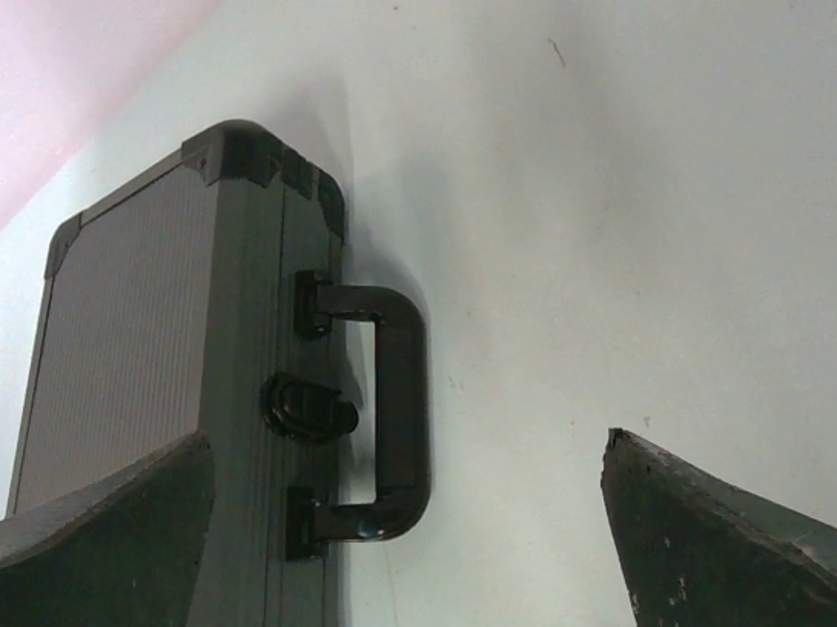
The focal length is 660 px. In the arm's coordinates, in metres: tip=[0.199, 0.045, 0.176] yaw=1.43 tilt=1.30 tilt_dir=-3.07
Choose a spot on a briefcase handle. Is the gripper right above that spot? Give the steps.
Briefcase handle: pixel (378, 521)
Where the gripper would land: (649, 519)
Offset right in the picture: about -0.122 m
Offset up in the picture: about 0.006 m
Picture right, in the arm's axes = (cos(yaw), sin(yaw)) = (cos(1.43), sin(1.43)) = (0.140, 0.990)
Picture up, in the arm's axes = (-sin(yaw), cos(yaw)) = (-0.990, 0.140)
Move = offset right * picture right + offset up * picture up = -0.122 * (0.140, 0.990) + 0.006 * (-0.990, 0.140) = (-0.023, -0.120) m
Target = tip + move = (0.199, 0.045) + (-0.023, -0.120) = (0.176, -0.075) m
Length of the move = sqrt((-0.023)^2 + (-0.120)^2) = 0.122 m
Lined up (within 0.02 m)? 0.122 >= 0.02, so no
